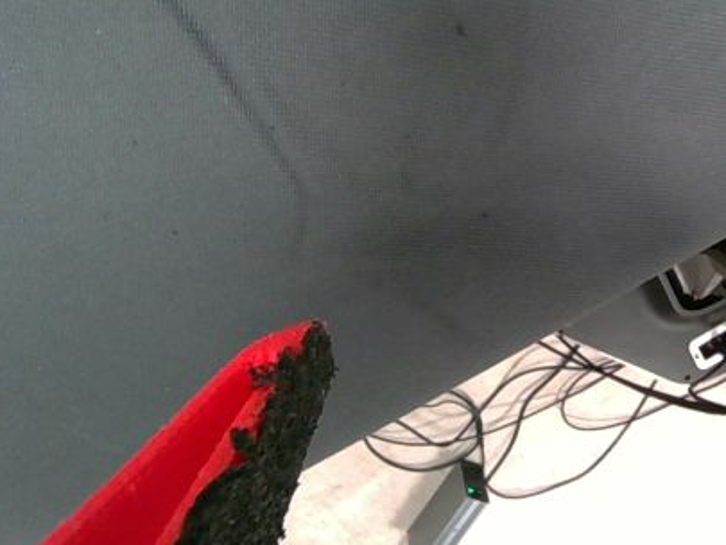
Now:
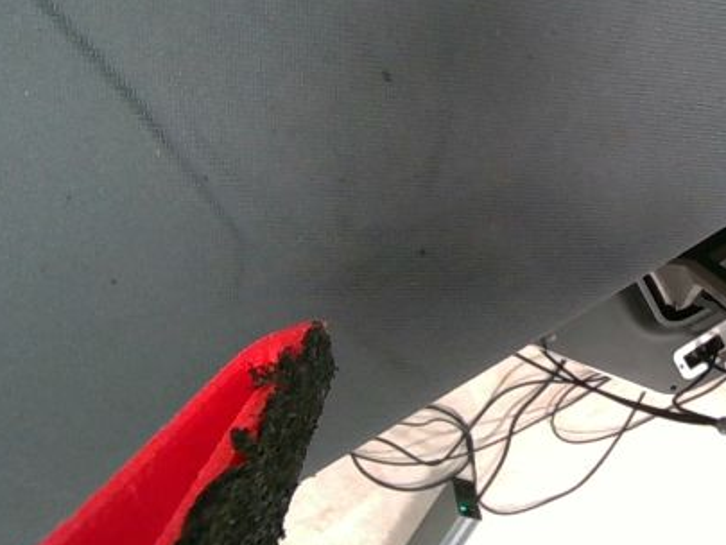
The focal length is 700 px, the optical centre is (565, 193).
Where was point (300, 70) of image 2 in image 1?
[373, 20]
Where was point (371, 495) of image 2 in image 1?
[380, 474]
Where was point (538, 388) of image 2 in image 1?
[550, 373]
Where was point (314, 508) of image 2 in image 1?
[324, 485]
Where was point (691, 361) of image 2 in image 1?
[706, 351]
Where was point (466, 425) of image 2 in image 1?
[477, 408]
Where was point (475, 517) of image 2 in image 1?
[483, 499]
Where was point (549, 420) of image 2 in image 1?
[559, 406]
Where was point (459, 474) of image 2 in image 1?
[468, 456]
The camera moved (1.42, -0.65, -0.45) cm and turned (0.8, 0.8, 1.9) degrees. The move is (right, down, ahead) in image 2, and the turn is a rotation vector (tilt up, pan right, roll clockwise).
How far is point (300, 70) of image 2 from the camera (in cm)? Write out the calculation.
In image 1: (373, 20)
Lens distortion: small
With the camera's turn undone = (373, 20) rotated by (-0.8, -0.8, -1.9) degrees = (358, 36)
Shift in x = 358 - 300 = 58 px
Pixels from centre = 358 - 565 = -207 px
Depth = (focal length · move right - pixels from centre · move ahead) / shift = (700 · 1.42 - (-207) · (-0.45)) / 58 = (994 - 93.15) / 58 = 900.85 / 58 = 15.5 cm
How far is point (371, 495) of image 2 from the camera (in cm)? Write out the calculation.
In image 1: (380, 474)
Lens distortion: small
With the camera's turn undone = (380, 474) rotated by (-0.8, -0.8, -1.9) degrees = (378, 493)
Shift in x = 378 - 371 = 7 px, too small to triangulate
Depth ≈ 128.7 cm
